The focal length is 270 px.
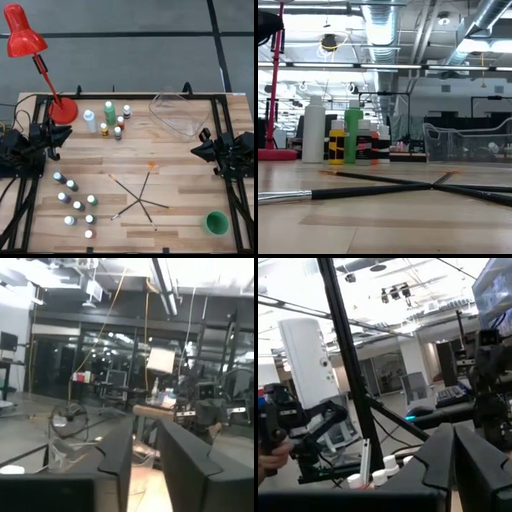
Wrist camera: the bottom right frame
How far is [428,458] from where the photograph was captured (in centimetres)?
7.3

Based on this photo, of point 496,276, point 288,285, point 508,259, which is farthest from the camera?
point 288,285

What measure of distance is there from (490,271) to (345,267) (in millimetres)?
3639

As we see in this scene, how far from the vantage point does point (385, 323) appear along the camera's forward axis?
5407 millimetres

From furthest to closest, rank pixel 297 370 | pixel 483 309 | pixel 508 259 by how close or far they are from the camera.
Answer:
1. pixel 297 370
2. pixel 483 309
3. pixel 508 259

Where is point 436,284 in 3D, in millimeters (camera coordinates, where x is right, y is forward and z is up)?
(989, 5122, 1940)

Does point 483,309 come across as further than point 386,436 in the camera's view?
Yes

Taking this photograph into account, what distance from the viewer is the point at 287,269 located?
4428 mm

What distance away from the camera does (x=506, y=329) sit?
1174 millimetres

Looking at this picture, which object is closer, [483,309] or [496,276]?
[496,276]

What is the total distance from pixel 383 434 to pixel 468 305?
15.835 ft

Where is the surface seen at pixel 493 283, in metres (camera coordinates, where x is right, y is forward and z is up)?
(0.520, 1.237, 0.491)

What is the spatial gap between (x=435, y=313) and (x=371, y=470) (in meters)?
4.85

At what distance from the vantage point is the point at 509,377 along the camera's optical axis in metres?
1.13

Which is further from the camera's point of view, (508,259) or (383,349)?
(383,349)

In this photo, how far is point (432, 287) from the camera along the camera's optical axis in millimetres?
5146

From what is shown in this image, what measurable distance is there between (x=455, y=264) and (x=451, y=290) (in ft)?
1.59

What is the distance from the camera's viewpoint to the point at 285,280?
4520 mm

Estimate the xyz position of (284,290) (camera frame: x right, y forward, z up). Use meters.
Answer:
(-1.564, 4.624, 1.503)

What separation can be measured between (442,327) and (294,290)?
8.790ft

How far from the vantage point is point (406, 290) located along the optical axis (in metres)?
5.20

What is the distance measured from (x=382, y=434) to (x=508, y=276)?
808 millimetres

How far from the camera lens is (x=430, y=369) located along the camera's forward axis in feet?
17.39
